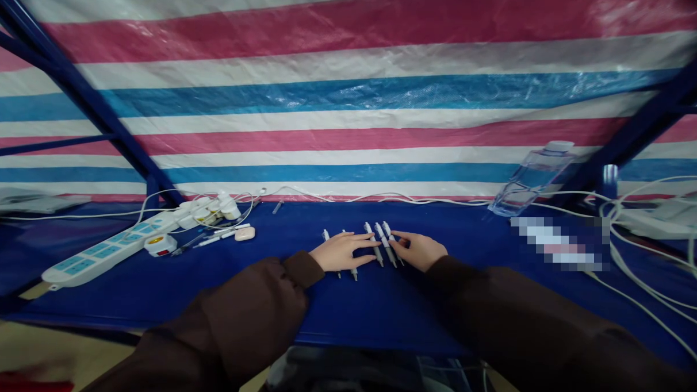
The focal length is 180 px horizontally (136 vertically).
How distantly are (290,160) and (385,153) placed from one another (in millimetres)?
276

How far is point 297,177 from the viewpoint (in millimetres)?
573

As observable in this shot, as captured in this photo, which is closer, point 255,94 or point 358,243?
point 358,243

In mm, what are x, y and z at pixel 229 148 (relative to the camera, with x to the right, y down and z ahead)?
(-339, -179, 477)

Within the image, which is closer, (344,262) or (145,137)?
(344,262)

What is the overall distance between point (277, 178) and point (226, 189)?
18.6 centimetres

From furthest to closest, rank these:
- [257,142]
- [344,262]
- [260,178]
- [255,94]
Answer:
[260,178] > [257,142] > [255,94] > [344,262]

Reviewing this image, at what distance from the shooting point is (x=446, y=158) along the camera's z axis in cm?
52.5

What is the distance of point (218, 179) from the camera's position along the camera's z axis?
544 mm

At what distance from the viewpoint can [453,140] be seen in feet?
1.62

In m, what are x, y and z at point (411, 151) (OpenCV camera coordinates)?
(0.170, -0.161, 0.518)

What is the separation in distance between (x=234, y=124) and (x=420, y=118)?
0.47 m

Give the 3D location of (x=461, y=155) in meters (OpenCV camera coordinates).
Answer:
(0.296, -0.143, 0.517)

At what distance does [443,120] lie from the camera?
0.43 meters

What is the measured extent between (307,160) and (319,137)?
93 millimetres

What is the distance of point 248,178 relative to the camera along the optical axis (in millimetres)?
559

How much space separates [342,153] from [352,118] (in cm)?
11.7

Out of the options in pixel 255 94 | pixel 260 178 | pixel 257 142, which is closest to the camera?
pixel 255 94

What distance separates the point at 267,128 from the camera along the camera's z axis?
45.7cm

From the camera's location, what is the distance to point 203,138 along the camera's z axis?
449 millimetres

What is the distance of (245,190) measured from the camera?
57.0 cm

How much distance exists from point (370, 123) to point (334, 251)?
15.68 inches

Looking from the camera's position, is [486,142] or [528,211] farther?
[528,211]
